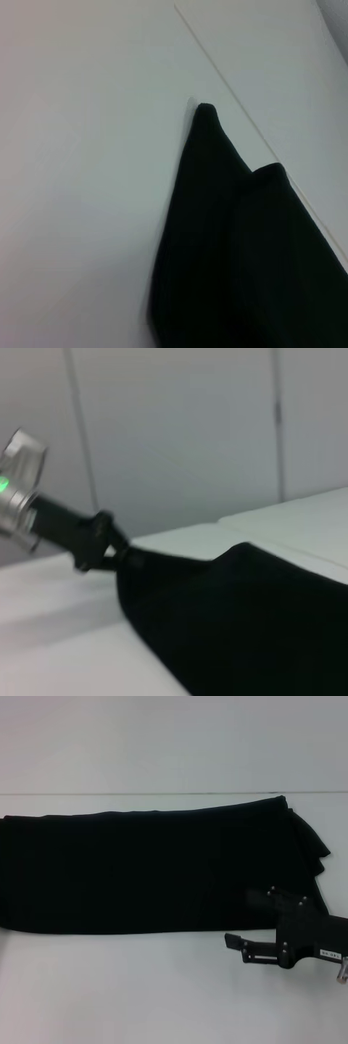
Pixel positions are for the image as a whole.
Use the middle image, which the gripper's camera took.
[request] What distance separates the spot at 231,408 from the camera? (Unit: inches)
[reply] 35.2 inches
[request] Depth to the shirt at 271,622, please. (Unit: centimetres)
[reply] 43.8 centimetres
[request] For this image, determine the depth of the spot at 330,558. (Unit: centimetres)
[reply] 61.3 centimetres
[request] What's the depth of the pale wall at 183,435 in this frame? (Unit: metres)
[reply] 0.879 metres
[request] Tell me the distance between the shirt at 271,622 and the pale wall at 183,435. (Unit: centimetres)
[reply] 52.5 centimetres
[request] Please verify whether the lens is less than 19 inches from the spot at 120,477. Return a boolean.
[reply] False
